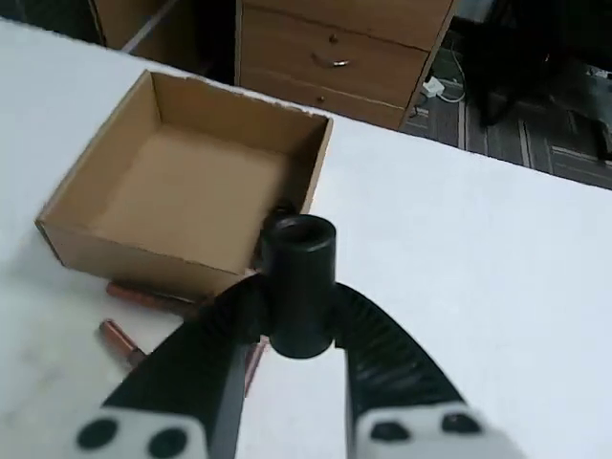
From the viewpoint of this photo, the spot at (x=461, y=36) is 1.900 m away.
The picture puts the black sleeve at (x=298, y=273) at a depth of 0.117 m.
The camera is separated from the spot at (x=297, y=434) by 0.250 m.
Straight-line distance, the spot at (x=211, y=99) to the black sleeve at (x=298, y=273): 0.278 m.
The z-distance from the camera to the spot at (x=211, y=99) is 0.356 m.
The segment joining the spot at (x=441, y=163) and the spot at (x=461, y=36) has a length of 1.769 m.
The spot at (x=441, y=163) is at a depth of 0.404 m.
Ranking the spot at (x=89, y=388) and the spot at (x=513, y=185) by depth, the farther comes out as the spot at (x=513, y=185).
